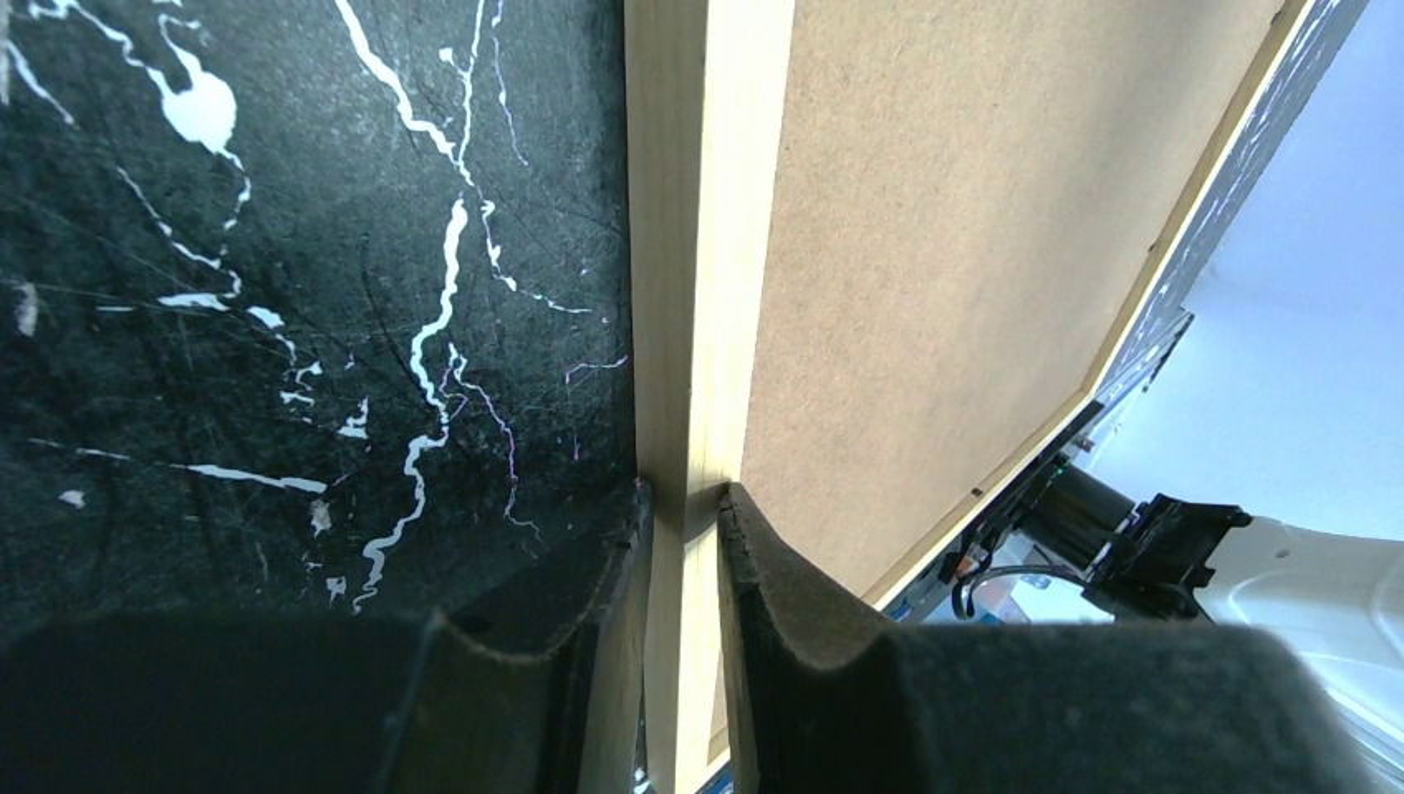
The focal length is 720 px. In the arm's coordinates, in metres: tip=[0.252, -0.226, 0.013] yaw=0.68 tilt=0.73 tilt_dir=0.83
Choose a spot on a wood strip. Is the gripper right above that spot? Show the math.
Wood strip: at (704, 48)
Where the gripper would land: (677, 489)
Offset right in the picture ≈ 0.001 m
Offset up in the picture ≈ 0.088 m
Picture right, in the arm's axes = (cos(yaw), sin(yaw)) = (cos(0.68), sin(0.68)) = (0.778, 0.629)
Picture up, in the arm's axes = (-sin(yaw), cos(yaw)) = (-0.629, 0.778)
Move = offset right · picture right + offset up · picture up = 0.001 · (0.778, 0.629) + 0.088 · (-0.629, 0.778) = (-0.055, 0.069) m
New position = tip + move = (0.252, -0.226) + (-0.055, 0.069) = (0.197, -0.157) m
Distance to move = √((-0.055)² + 0.069²) = 0.088 m
Lined up (within 0.02 m)? 0.088 ≥ 0.02, so no
